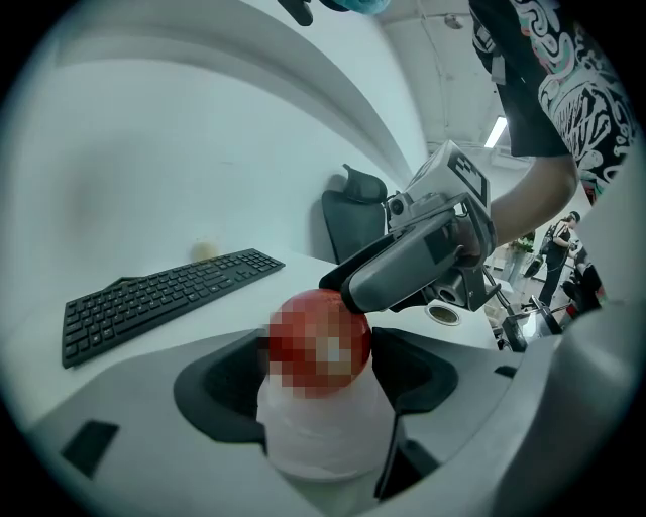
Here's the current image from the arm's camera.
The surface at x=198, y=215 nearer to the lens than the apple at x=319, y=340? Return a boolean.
false
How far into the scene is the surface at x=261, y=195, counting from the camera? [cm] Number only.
45.6
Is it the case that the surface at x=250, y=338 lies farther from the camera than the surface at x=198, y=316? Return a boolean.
false
